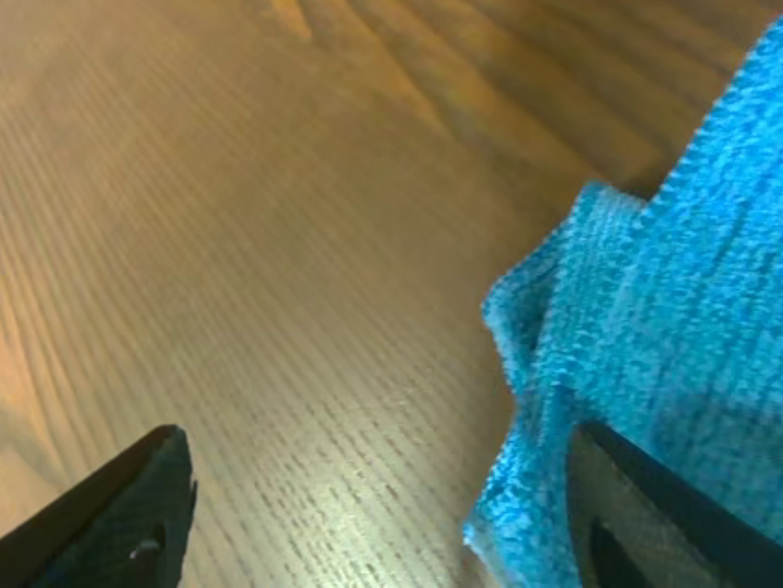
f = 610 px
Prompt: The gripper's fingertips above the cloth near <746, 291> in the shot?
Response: no

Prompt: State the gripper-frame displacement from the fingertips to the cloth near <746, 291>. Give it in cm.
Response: right: 6.6cm, up: 2.1cm, forward: 2.1cm

